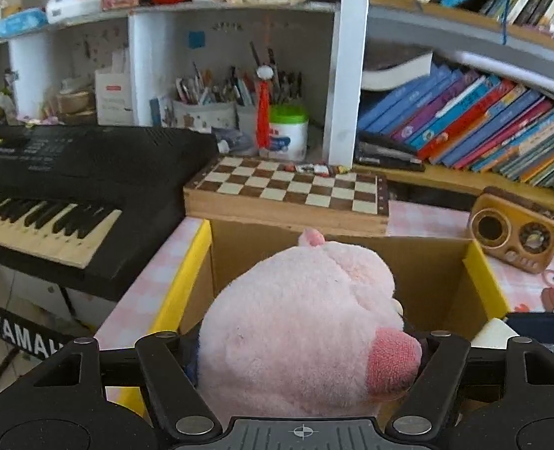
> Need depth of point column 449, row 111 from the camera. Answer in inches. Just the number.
23.2
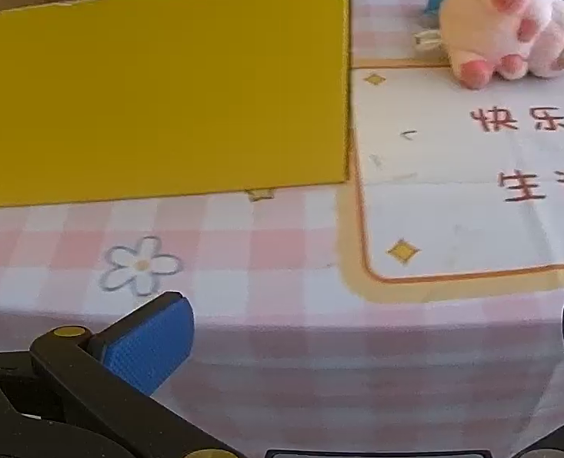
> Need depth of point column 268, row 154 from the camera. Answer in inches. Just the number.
11.5
